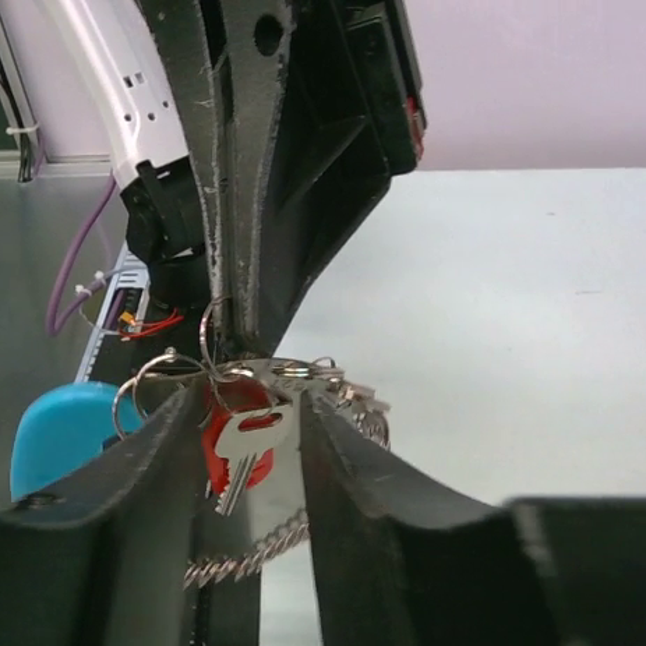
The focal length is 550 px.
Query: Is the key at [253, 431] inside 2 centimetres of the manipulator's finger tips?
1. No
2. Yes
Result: 2
